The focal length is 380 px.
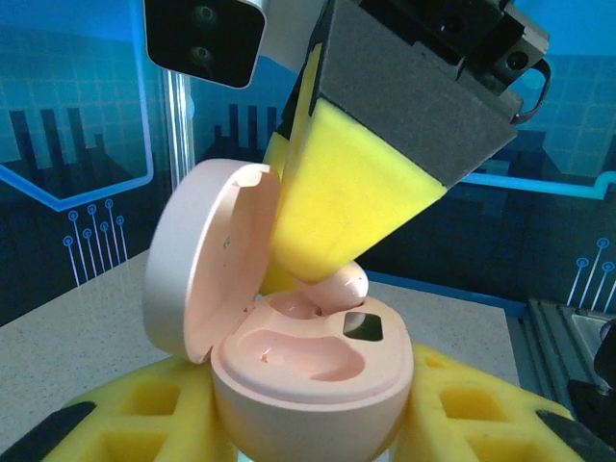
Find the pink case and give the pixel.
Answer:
(308, 375)

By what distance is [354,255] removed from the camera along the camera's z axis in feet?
0.28

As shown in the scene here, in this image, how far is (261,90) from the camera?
72.3 centimetres

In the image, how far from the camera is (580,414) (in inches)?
16.97

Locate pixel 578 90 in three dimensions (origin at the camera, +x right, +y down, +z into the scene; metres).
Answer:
(0.402, -0.206, 0.549)

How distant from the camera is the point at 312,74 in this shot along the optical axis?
0.10 m

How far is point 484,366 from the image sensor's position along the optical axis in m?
0.50

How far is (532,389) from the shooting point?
48.0cm

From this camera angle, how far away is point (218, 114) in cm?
77.1

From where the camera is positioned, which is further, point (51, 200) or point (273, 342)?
point (51, 200)

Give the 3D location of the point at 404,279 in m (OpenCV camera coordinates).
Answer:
(0.190, 0.097, 0.736)

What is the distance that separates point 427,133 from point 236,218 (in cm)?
4.7

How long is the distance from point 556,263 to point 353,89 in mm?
692

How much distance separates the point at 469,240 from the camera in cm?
67.2

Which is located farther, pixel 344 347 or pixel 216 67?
pixel 216 67

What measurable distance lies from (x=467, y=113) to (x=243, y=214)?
0.06 m

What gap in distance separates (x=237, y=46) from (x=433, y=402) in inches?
5.29

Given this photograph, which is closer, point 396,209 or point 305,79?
point 396,209

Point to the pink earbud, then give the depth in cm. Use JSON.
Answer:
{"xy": [340, 287], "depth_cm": 8.9}
